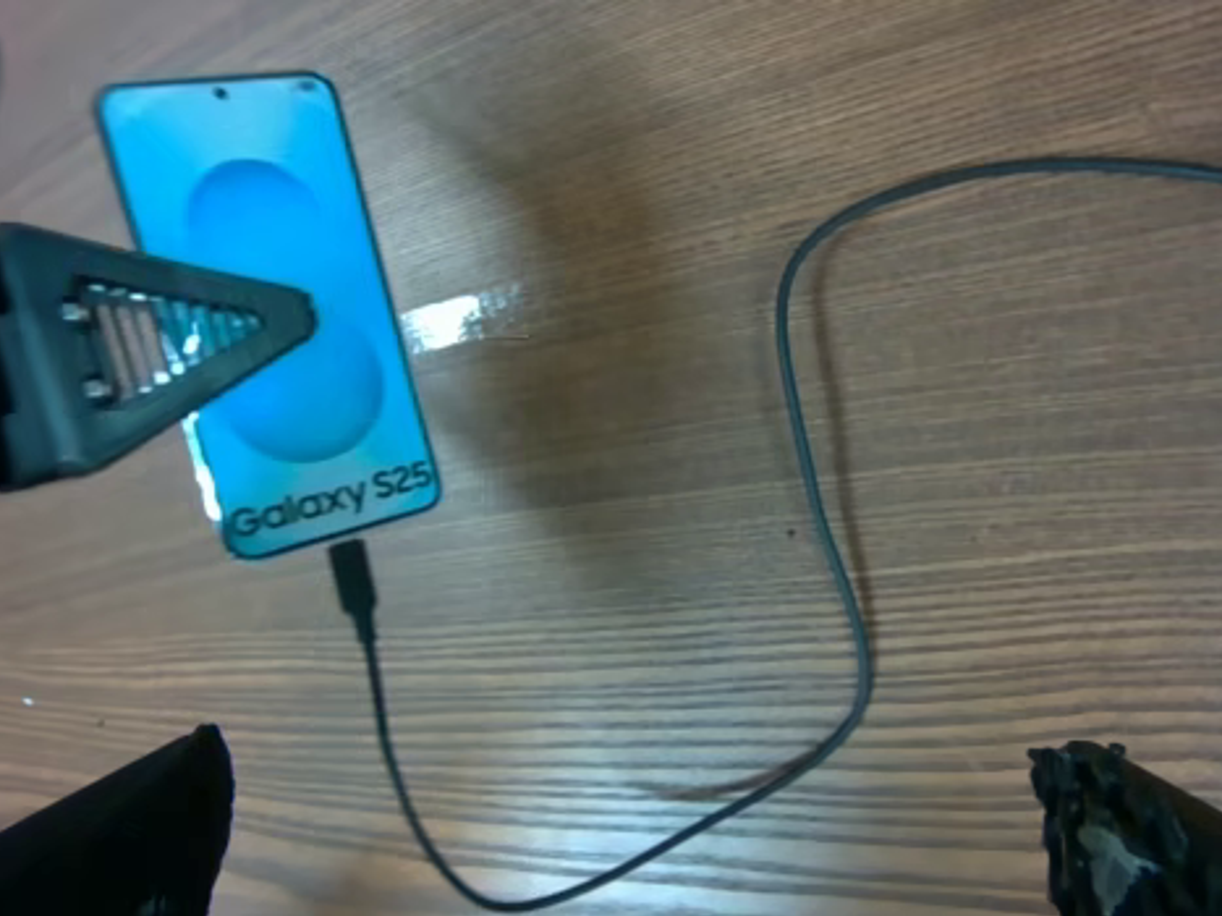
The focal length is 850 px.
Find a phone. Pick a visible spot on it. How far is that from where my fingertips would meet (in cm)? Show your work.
Where the fingertips would meet: pixel (639, 780), depth ≈ 9.5 cm
Phone: pixel (226, 145), depth ≈ 24.8 cm
Ahead = object depth - fingertip depth = 24.8 - 9.5 = 15.3 cm
Right of the fingertips ≈ -12.1 cm
Down from the fingertips ≈ -13.0 cm
Straight-line distance = √(ahead² + right² + down²) = √(15.3² + (-12.1)² + (-13.0)²) = 23.4 cm
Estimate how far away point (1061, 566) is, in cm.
27.6
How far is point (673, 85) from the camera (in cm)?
30.6
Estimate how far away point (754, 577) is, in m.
0.318
